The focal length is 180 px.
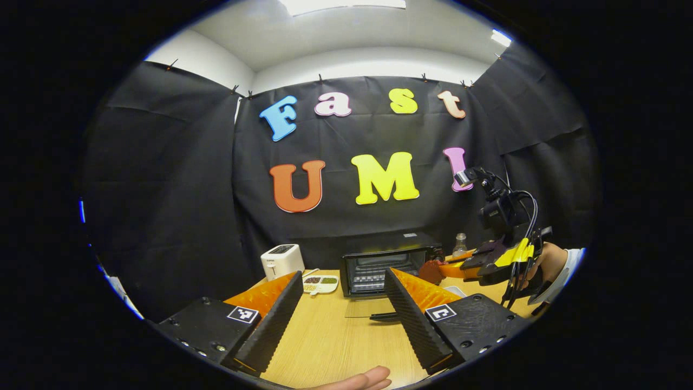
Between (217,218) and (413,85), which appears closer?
(217,218)

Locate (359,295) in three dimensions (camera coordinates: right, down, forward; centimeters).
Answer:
(5.3, 37.6, 50.5)

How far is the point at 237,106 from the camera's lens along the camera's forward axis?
905 millimetres

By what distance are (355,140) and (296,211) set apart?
0.558 meters

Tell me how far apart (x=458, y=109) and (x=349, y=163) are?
0.914 metres

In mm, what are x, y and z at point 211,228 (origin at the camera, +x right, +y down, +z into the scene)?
(-689, 176, 693)

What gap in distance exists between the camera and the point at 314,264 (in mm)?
883

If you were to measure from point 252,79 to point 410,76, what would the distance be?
1357mm

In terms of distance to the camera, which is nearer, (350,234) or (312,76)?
(350,234)

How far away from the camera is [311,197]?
91.5 centimetres

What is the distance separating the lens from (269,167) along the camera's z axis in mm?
941

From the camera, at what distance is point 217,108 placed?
2.303 feet

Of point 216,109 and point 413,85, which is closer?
point 216,109

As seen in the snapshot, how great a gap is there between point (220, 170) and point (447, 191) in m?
1.277

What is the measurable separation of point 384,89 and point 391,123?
0.332 meters

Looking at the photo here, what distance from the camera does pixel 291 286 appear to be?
0.354ft

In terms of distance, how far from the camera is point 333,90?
961 mm

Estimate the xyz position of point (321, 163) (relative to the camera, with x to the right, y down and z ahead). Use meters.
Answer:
(-0.123, -0.220, 0.931)

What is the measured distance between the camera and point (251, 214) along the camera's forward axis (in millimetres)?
901

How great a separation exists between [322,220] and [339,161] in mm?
375

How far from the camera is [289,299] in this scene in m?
0.099
